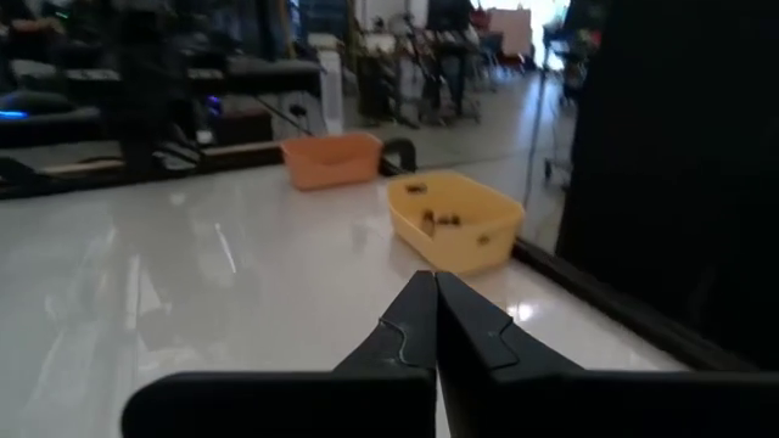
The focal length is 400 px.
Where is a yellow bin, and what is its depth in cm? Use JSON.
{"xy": [466, 243], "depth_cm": 37.6}
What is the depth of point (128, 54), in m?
0.461
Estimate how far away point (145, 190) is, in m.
0.613
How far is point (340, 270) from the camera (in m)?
0.411
